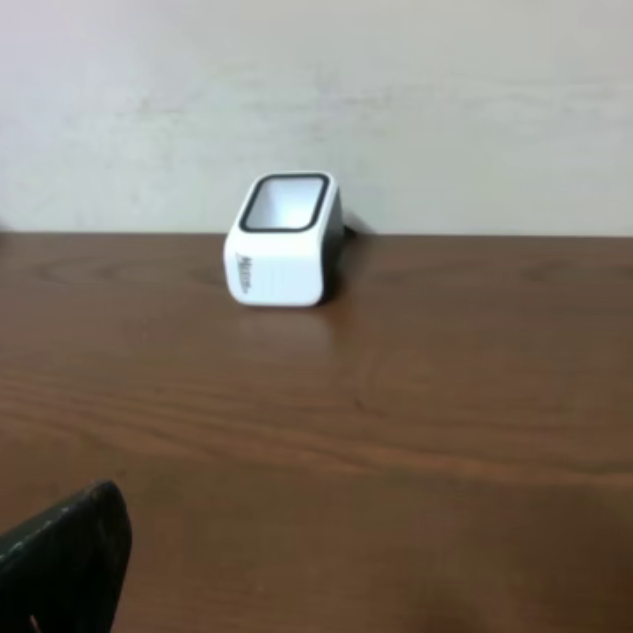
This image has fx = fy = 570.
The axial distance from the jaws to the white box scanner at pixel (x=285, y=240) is 38.2 cm.
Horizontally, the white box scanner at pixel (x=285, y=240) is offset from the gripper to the left.
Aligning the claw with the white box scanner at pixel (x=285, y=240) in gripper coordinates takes 9.9 cm to the left and 6.9 cm down.
